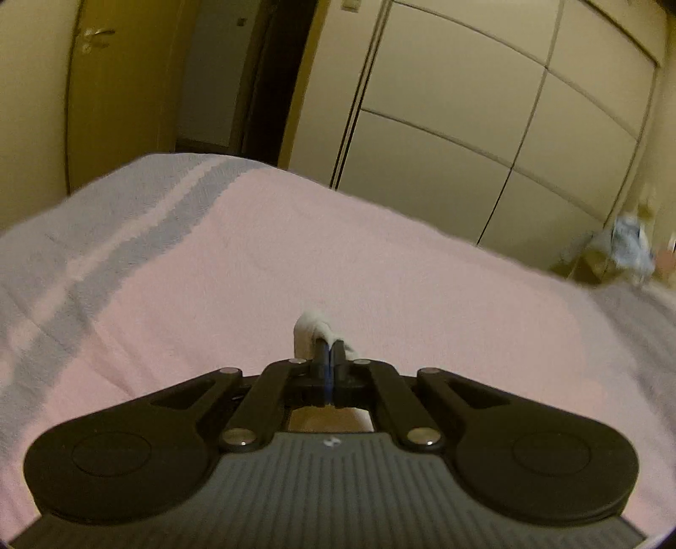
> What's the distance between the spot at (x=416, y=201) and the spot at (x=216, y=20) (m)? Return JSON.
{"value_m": 2.09}
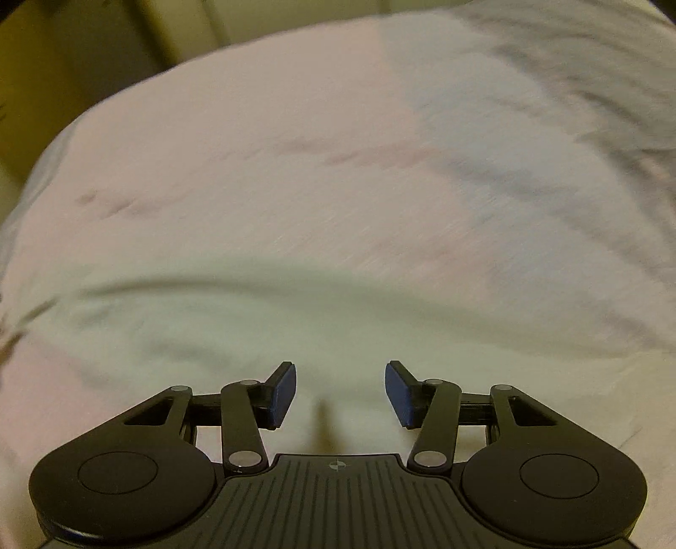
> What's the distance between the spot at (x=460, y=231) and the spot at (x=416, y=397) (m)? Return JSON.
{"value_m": 0.17}
